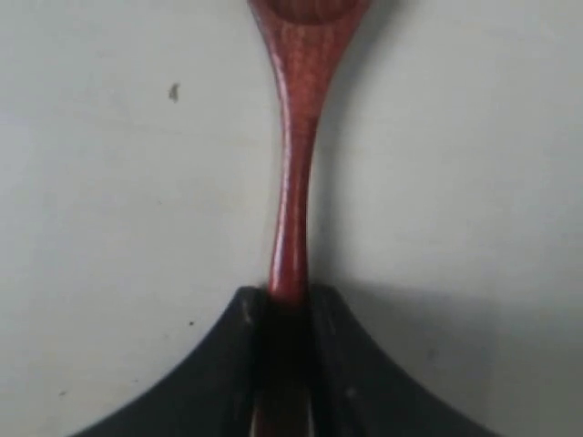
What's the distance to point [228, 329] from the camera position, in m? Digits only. 0.092
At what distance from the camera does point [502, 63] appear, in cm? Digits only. 12.8
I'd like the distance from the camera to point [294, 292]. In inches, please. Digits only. 4.2
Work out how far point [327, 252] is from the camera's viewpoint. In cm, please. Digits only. 12.5
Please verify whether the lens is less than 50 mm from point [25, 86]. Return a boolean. false
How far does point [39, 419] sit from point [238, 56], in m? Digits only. 0.108
